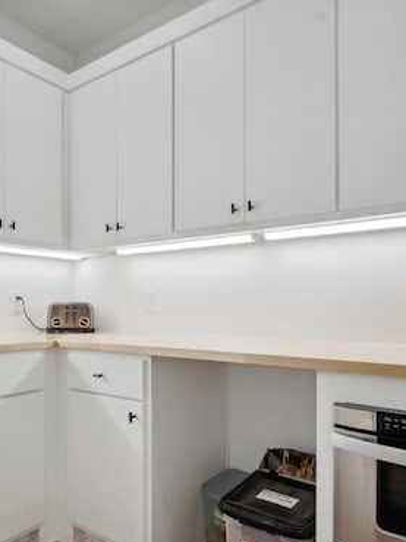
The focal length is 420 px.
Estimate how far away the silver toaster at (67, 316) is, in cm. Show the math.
Opposite edges: (47, 316), (94, 316)
True span ≈ 27.2 cm
Apparent span = 94 − 47 = 47 px
Distance from the camera = focal length × true span / apparent span = 420 × 27.2 / 47 = 243.1 cm
